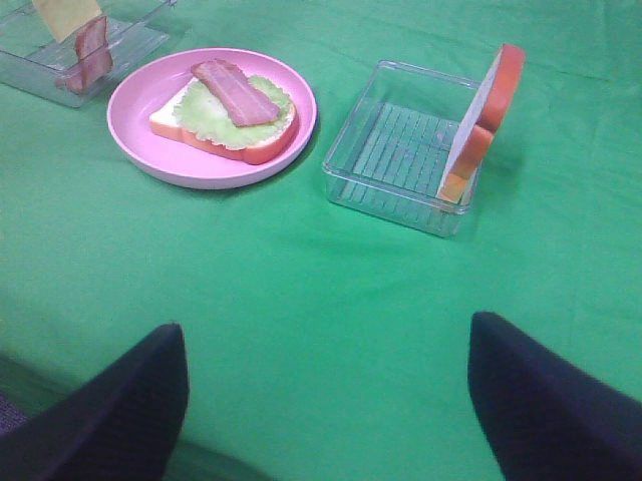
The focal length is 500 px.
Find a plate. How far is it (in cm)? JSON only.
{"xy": [175, 162], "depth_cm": 48.9}
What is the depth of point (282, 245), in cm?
43.5
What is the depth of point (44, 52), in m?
0.593
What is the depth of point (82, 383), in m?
0.350
